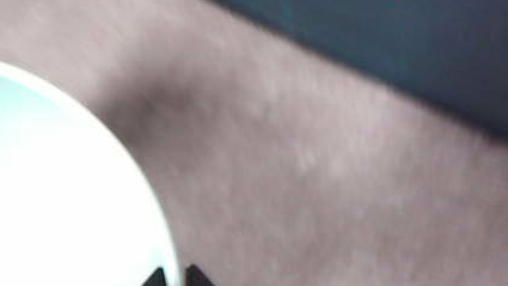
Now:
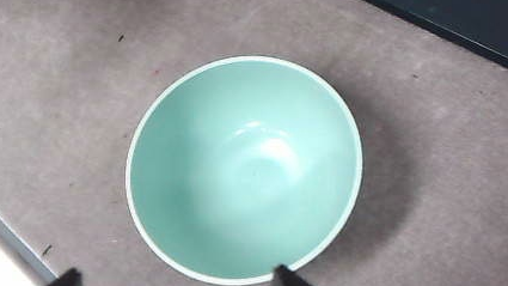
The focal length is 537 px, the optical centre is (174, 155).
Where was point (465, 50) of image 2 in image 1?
[334, 68]
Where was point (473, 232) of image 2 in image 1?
out of view
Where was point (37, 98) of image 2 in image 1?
out of view
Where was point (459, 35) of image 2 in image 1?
[324, 48]
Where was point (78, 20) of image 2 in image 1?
out of view
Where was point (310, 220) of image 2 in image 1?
out of view
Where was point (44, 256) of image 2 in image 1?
out of view
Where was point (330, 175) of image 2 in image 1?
out of view
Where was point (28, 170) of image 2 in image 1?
out of view
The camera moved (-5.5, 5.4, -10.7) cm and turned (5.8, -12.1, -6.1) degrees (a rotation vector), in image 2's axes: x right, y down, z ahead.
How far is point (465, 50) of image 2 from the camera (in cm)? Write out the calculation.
Match in image 1: (334, 68)
Lens distortion: small
Without the rotation = (334, 68) rotated by (-5.8, 12.1, 6.1) degrees = (472, 143)
Disparity in y = 143 - 50 = 93 px
Pixels from centre = 143 - 155 = -12 px
Depth = (focal length * move down - pixels from centre * move ahead) / disparity = (537 * 5.4 - (-12) * (-10.7)) / 93 = (2899.8 - 128.4) / 93 = 2771.4 / 93 = 29.8 cm
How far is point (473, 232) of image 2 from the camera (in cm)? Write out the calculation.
Match in image 1: out of view, so can't triangulate
Depth: about 27.3 cm
